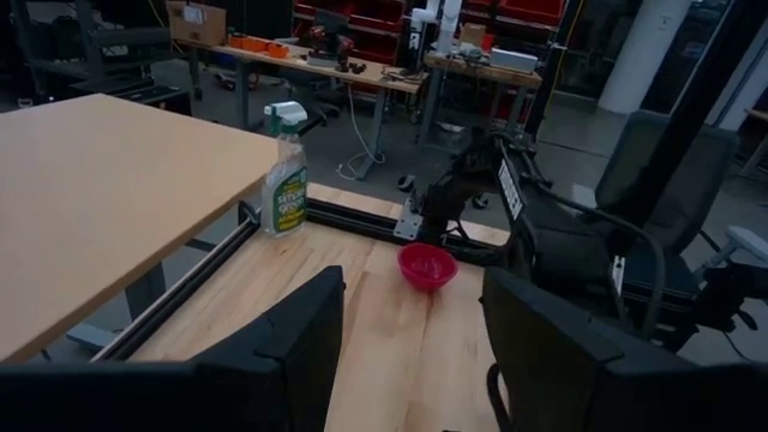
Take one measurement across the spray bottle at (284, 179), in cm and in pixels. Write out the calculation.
Physical size ≈ 27.5 cm
Opposite edges: (284, 102), (284, 234)
Size in the image = 234 - 102 = 132 px
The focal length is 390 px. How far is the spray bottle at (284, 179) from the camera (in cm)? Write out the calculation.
Depth = focal length * physical size / size in the image = 390 * 27.5 / 132 = 81.2 cm
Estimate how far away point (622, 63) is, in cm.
498.5
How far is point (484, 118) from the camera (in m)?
4.31
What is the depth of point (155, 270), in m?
0.70
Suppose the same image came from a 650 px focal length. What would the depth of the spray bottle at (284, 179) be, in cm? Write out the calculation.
Depth = focal length * physical size / size in the image = 650 * 27.5 / 132 = 135.4 cm
